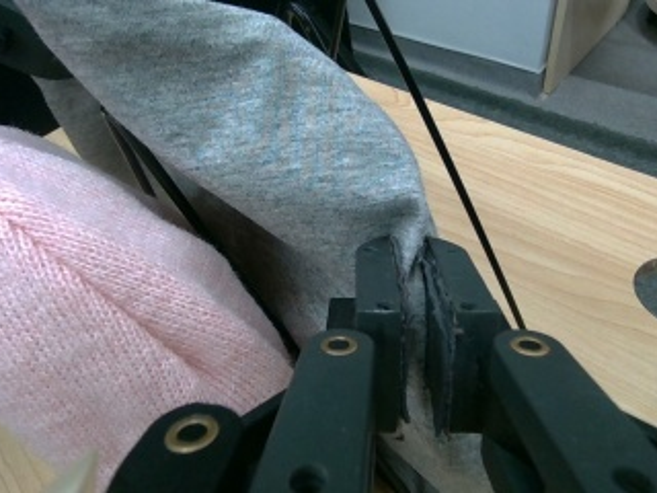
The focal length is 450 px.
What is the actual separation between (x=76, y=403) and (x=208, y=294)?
3.3 cm

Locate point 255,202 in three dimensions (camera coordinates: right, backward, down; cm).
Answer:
(-1.6, -10.0, -1.0)

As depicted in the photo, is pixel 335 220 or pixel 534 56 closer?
pixel 335 220

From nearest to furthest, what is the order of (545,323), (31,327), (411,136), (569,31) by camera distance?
(31,327) < (545,323) < (411,136) < (569,31)

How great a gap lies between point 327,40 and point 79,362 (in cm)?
142.4

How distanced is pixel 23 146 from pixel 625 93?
149.4cm

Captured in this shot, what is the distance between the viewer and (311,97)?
0.099 meters

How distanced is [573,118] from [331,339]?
53.54 inches

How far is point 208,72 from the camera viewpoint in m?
0.095

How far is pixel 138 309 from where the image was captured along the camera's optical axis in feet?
0.300

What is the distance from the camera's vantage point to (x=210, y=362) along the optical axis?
0.322 feet

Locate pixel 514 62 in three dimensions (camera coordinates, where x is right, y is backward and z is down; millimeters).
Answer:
(556, -1284, -550)

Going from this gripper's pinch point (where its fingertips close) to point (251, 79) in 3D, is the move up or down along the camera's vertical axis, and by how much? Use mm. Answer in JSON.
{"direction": "up", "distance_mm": 44}

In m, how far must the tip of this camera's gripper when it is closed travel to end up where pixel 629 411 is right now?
0.171

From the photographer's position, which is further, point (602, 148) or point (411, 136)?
point (602, 148)

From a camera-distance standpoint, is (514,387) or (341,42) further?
(341,42)

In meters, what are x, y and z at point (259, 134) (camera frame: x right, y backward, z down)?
(-0.014, -0.096, -0.024)

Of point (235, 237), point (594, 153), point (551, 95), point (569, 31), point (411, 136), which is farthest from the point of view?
point (551, 95)

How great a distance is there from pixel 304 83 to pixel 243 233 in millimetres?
63

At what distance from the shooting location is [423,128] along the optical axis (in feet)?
1.220

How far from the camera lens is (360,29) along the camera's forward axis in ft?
5.525

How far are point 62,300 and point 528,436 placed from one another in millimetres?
83

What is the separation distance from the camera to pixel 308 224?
10.4 cm

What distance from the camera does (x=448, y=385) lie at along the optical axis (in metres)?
0.076

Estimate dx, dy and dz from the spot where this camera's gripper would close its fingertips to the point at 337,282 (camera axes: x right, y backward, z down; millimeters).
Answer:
(-16, -14, 2)

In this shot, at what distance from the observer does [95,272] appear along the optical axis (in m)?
0.088

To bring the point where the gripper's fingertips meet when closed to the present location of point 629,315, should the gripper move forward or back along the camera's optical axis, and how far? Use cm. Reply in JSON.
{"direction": "forward", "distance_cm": 12.0}
